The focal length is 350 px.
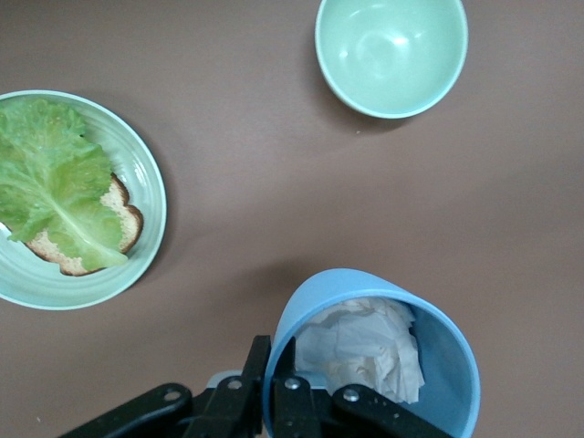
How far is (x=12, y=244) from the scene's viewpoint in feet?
1.08

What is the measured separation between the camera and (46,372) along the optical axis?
0.36 m

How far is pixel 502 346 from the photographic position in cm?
41.6

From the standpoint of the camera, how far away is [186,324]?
0.37 meters

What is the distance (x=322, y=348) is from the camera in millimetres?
172

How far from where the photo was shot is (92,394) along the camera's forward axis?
0.37 m

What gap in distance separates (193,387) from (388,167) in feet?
1.03

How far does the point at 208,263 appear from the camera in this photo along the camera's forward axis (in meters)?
0.36

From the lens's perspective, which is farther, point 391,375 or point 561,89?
point 561,89

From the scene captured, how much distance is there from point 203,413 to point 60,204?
11.25 inches

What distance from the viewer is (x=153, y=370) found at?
375 millimetres

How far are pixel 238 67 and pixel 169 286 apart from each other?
0.23 meters

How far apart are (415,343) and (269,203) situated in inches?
8.71

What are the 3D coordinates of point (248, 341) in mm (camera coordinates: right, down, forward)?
(-50, 128, 381)

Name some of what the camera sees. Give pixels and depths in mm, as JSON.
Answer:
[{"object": "plate", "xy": [150, 196], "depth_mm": 342}]

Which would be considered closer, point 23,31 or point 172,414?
point 172,414

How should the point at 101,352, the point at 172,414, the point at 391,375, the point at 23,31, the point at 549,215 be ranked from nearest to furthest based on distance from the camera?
the point at 172,414 < the point at 391,375 < the point at 23,31 < the point at 101,352 < the point at 549,215

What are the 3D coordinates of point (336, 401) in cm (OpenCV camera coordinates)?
(1.3, 5.4, 10.6)
